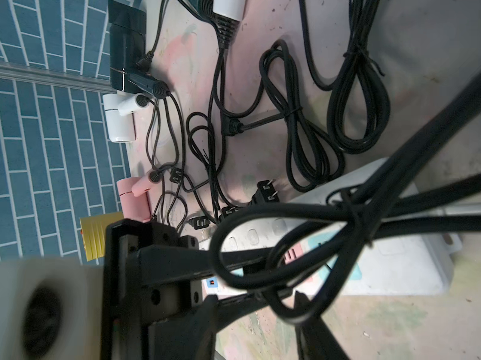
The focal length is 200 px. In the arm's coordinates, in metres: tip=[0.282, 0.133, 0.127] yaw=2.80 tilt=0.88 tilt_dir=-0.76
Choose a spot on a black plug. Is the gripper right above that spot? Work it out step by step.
Black plug: at (266, 194)
Spot straight below the gripper: (351, 236)
Gap right in the picture ≈ -0.085 m
Gap up in the picture ≈ 0.023 m
Picture right, in the arm's axes = (cos(yaw), sin(yaw)) = (cos(2.80), sin(2.80)) = (-0.942, 0.335)
Picture up, in the arm's axes = (-sin(yaw), cos(yaw)) = (-0.335, -0.942)
Move = gap right × picture right + gap up × picture up = -0.085 × (-0.942, 0.335) + 0.023 × (-0.335, -0.942) = (0.072, -0.050) m
New position = tip + move = (0.282, 0.133) + (0.072, -0.050) = (0.354, 0.083) m
Length of the move = √(0.072² + (-0.050)²) = 0.088 m
Lined up (within 0.02 m)? 0.088 ≥ 0.02, so no
